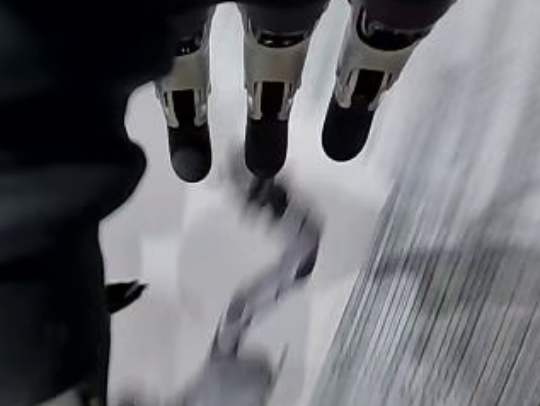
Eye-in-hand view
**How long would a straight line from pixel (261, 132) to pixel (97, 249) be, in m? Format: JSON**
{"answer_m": 0.116}

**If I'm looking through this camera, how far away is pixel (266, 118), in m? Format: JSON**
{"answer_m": 0.172}

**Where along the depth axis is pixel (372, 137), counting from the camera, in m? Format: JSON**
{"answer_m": 0.465}

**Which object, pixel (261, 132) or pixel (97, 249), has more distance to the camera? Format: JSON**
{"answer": "pixel (261, 132)"}

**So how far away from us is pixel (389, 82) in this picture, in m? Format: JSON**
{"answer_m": 0.150}

